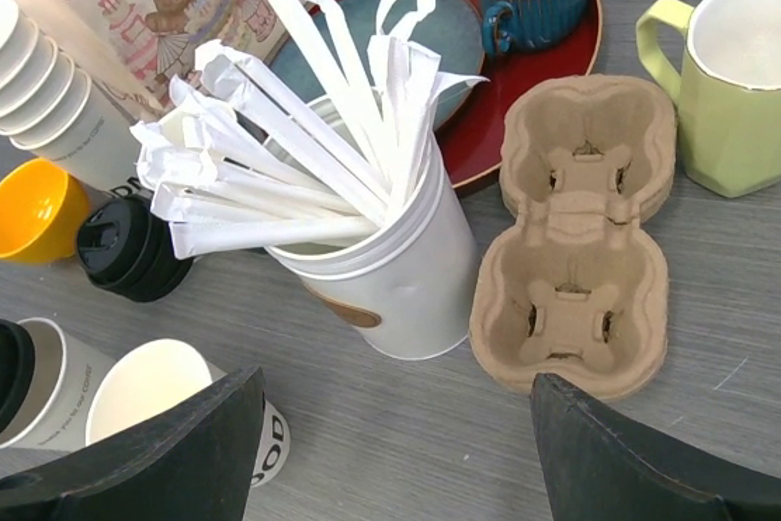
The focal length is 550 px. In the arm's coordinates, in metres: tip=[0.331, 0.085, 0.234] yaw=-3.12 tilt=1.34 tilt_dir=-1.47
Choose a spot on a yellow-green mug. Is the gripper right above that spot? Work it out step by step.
Yellow-green mug: at (740, 136)
Going straight down, the gripper lands at: (511, 497)
Offset right in the image ≈ 0.152 m
Offset up in the image ≈ 0.173 m
Image right, in the arm's axes = (cos(yaw), sin(yaw)) = (cos(-3.12), sin(-3.12)) = (-1.000, -0.022)
Image up, in the arm's axes = (-sin(yaw), cos(yaw)) = (0.022, -1.000)
Move = offset right · image right + offset up · image up = 0.152 · (-1.000, -0.022) + 0.173 · (0.022, -1.000) = (-0.148, -0.176) m
New position = tip + move = (0.331, 0.085) + (-0.148, -0.176) = (0.183, -0.091) m
Distance to move = √((-0.148)² + (-0.176)²) = 0.230 m
Lined up (within 0.02 m)? 0.230 ≥ 0.02, so no
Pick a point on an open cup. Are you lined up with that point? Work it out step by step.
Open cup: at (151, 382)
Going straight down, the gripper lands at: (511, 497)
Offset right in the image ≈ -0.195 m
Offset up in the image ≈ 0.060 m
Image right, in the arm's axes = (cos(yaw), sin(yaw)) = (cos(-3.12), sin(-3.12)) = (-1.000, -0.022)
Image up, in the arm's axes = (-sin(yaw), cos(yaw)) = (0.022, -1.000)
Move = offset right · image right + offset up · image up = -0.195 · (-1.000, -0.022) + 0.060 · (0.022, -1.000) = (0.196, -0.056) m
New position = tip + move = (0.331, 0.085) + (0.196, -0.056) = (0.527, 0.029) m
Distance to move = √(0.196² + (-0.056)²) = 0.204 m
Lined up (within 0.02 m)? 0.204 ≥ 0.02, so no
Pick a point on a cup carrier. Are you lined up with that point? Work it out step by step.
Cup carrier: at (572, 235)
Going straight down, the gripper lands at: (511, 497)
Offset right in the image ≈ 0.057 m
Offset up in the image ≈ 0.138 m
Image right, in the arm's axes = (cos(yaw), sin(yaw)) = (cos(-3.12), sin(-3.12)) = (-1.000, -0.022)
Image up, in the arm's axes = (-sin(yaw), cos(yaw)) = (0.022, -1.000)
Move = offset right · image right + offset up · image up = 0.057 · (-1.000, -0.022) + 0.138 · (0.022, -1.000) = (-0.054, -0.139) m
New position = tip + move = (0.331, 0.085) + (-0.054, -0.139) = (0.277, -0.054) m
Distance to move = √((-0.054)² + (-0.139)²) = 0.149 m
Lined up (within 0.02 m)? 0.149 ≥ 0.02, so no
